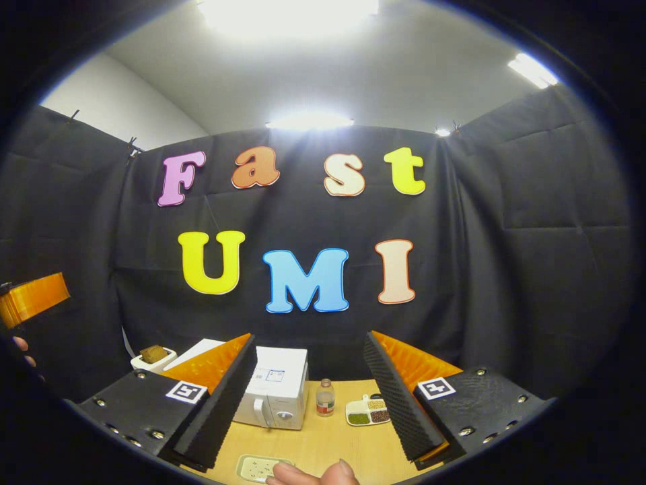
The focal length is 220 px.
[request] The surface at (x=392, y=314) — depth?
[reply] 802 millimetres.
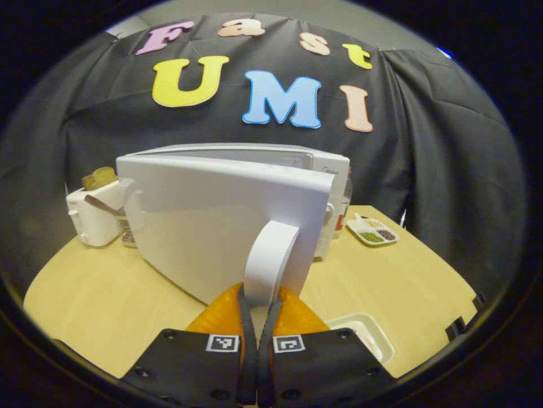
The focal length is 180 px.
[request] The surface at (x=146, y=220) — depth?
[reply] 230 millimetres.
